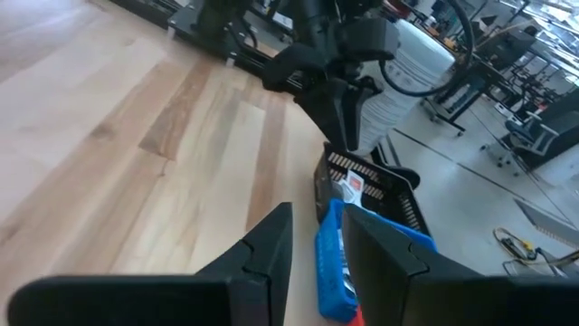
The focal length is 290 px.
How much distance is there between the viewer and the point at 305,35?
0.331 meters

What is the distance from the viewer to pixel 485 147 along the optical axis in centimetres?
457.2

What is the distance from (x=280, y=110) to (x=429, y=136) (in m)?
3.712

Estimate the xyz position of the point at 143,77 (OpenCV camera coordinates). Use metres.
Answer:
(-0.195, -0.115, 0.388)

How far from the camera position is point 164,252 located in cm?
24.6

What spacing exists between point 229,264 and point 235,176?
29.2cm

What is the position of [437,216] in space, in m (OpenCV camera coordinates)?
(1.221, 0.436, 2.413)

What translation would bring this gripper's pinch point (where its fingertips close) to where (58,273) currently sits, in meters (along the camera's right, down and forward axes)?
(-0.170, 0.056, 0.091)

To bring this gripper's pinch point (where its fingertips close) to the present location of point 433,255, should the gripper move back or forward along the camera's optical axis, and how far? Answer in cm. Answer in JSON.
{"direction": "back", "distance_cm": 4.3}

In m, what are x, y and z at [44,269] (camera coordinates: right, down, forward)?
(-0.167, 0.072, 0.198)

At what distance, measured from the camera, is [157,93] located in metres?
0.379

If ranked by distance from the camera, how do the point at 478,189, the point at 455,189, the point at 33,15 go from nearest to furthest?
1. the point at 33,15
2. the point at 455,189
3. the point at 478,189

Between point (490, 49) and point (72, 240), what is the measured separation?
5.005 metres

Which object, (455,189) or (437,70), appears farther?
(455,189)

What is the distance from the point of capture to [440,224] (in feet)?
7.695

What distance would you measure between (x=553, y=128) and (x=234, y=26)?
5.325 m

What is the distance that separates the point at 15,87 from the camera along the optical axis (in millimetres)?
282

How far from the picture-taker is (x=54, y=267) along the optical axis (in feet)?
0.659

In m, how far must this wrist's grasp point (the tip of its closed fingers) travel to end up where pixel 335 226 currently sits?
0.186

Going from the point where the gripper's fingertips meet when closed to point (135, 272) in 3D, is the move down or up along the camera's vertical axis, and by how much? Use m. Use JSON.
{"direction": "down", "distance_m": 0.065}

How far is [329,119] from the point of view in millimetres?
325

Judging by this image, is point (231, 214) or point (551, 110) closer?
point (231, 214)

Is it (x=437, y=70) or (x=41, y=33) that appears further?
(x=437, y=70)

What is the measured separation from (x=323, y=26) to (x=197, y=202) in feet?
0.776

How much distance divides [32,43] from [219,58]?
265 millimetres

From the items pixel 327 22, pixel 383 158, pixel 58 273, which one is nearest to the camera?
pixel 58 273

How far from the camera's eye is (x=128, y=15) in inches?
18.78
